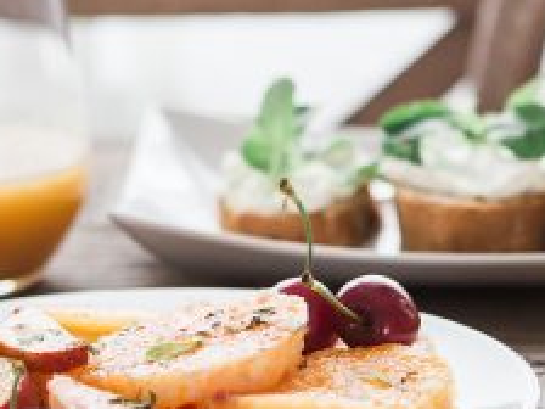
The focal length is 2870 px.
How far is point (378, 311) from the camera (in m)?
0.802
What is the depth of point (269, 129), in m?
1.020
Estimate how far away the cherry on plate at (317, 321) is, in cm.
80.7
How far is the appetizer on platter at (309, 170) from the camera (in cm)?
102.1
